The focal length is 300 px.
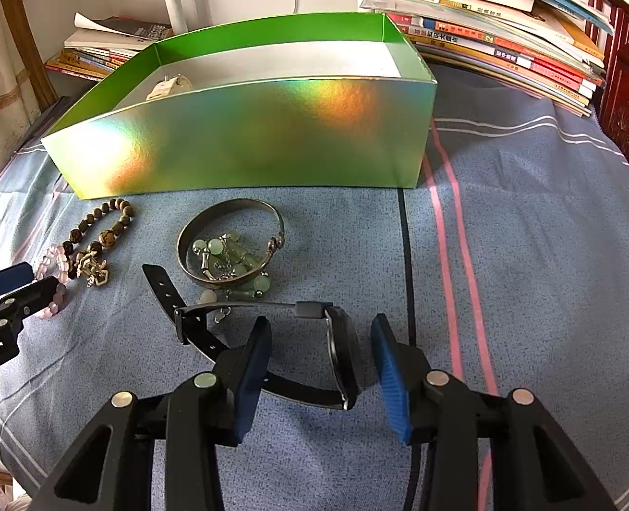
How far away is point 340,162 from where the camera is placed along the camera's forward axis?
0.16m

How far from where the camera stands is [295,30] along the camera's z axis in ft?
0.81

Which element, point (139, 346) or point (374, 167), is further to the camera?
point (374, 167)

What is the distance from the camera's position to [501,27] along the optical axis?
198mm

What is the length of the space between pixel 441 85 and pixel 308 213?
210 millimetres

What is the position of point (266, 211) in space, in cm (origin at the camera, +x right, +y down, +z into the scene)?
(-2.9, -2.6, 17.2)

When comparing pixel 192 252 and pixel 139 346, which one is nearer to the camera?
pixel 139 346

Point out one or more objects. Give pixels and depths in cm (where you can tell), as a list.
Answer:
- green box (255, 143): 15.2 cm
- black watch (342, 355): 10.0 cm
- silver bangle (231, 206)

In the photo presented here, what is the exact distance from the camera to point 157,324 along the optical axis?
137 millimetres

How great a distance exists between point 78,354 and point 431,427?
0.18 meters

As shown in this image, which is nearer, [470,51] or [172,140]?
[172,140]

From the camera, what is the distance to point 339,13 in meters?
0.23

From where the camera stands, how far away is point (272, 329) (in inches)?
5.20

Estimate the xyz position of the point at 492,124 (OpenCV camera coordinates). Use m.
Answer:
(0.156, -0.114, 0.207)

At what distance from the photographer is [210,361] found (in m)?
0.12

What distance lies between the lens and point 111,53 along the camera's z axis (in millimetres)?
346

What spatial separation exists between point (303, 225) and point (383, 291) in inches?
2.28

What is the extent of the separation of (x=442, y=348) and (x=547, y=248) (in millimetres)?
100
